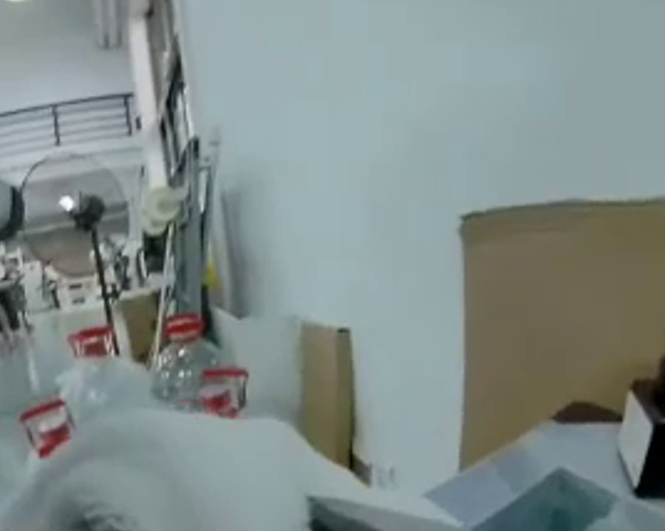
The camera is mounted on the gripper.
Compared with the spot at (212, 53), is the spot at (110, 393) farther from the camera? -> no
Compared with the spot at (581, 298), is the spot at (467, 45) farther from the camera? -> yes
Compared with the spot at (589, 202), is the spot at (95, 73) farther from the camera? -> yes
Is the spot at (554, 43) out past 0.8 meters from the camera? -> no
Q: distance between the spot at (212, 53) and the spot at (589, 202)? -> 1.584 meters
